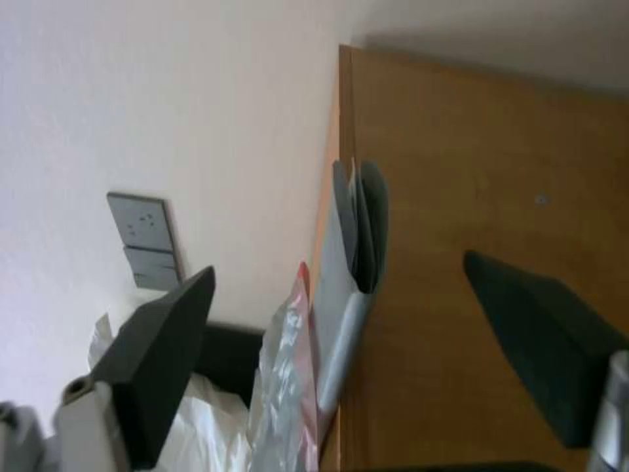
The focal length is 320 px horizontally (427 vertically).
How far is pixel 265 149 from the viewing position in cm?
42.8

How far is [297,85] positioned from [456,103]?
177mm

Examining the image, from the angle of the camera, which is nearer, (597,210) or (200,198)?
(597,210)

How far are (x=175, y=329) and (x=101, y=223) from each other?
528 mm

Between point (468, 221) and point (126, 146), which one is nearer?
point (468, 221)

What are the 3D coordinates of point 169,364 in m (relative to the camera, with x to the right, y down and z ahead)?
(-0.042, 0.027, 0.090)

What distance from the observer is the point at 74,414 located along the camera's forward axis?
6.7 cm

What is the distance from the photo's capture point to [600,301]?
0.194m

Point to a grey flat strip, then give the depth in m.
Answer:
[354, 262], 0.110 m

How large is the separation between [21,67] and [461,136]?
0.497 metres

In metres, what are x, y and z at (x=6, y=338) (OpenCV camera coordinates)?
(-0.713, 0.178, 0.726)

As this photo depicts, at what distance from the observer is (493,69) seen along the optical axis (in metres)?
0.360

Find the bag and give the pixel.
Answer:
(282, 380)

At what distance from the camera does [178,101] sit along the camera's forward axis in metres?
0.395

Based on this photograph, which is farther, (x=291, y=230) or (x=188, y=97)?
(x=291, y=230)

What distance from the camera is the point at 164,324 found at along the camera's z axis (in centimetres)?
8.9

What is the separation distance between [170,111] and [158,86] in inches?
1.02

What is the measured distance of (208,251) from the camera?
54.7 cm

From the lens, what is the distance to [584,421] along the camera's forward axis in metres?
0.078
